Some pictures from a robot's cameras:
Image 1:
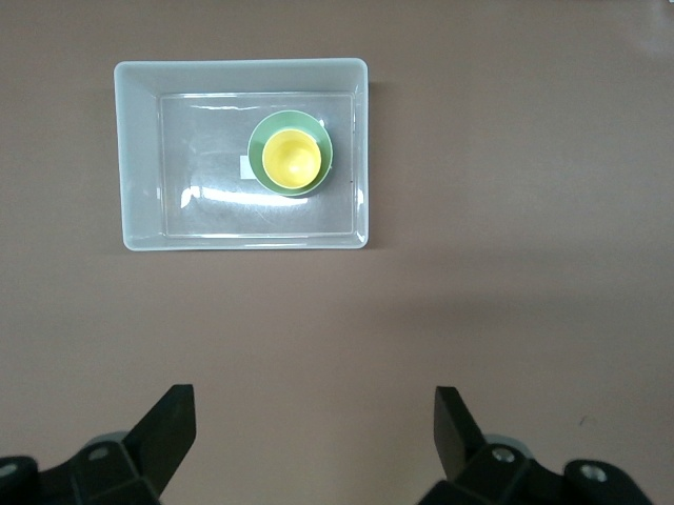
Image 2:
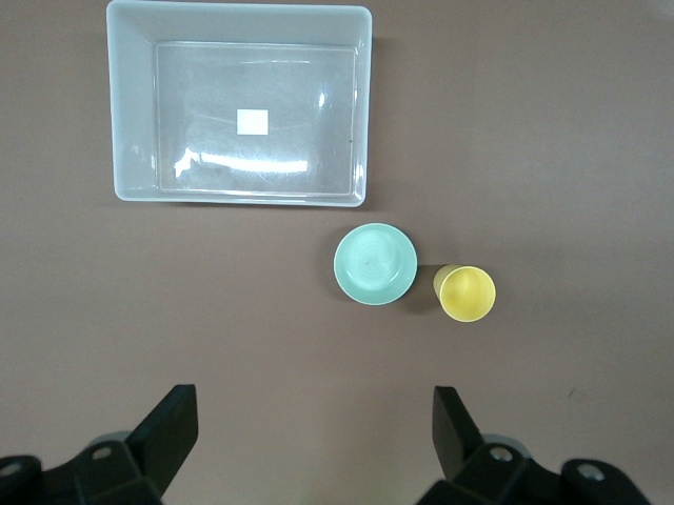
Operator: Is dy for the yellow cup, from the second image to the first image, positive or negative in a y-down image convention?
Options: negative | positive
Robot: negative
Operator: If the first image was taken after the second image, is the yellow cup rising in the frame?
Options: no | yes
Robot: yes
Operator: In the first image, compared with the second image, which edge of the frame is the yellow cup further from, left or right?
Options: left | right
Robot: right
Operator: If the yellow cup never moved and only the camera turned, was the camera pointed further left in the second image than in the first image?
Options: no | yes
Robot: yes
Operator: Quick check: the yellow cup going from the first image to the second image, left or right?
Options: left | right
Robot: right
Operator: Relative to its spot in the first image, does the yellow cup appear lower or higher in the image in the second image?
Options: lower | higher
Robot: lower
